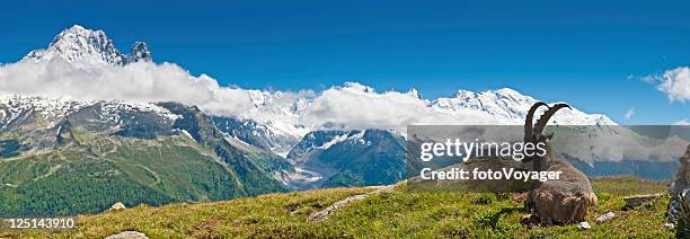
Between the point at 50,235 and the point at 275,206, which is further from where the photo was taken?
the point at 275,206

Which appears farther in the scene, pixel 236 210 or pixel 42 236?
pixel 236 210

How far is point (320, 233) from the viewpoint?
25.2m

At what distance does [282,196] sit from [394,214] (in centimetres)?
1100

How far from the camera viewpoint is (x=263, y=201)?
125 ft

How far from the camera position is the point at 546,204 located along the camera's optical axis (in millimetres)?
25406

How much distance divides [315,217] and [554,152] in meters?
13.0

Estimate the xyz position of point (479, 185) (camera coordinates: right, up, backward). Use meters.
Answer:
(7.92, -3.88, -35.50)

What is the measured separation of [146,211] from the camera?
119ft

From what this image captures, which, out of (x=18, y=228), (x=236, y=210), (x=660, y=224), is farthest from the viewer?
(x=236, y=210)

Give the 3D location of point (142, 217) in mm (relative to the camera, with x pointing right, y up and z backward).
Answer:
(-10610, -5113, -31641)

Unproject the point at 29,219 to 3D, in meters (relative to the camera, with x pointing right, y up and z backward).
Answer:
(-14.83, -4.70, -28.41)

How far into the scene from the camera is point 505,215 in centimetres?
2770

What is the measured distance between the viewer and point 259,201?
3819 centimetres

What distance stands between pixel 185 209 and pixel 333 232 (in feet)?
44.9

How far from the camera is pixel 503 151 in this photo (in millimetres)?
34562

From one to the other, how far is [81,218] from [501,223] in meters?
21.5

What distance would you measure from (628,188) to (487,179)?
32.9ft

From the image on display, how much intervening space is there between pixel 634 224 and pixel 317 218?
15723 mm

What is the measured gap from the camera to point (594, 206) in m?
27.9

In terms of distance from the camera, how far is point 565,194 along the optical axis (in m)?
25.4

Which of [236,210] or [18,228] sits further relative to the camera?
[236,210]

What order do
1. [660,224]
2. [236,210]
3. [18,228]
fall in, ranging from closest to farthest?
[660,224] → [18,228] → [236,210]
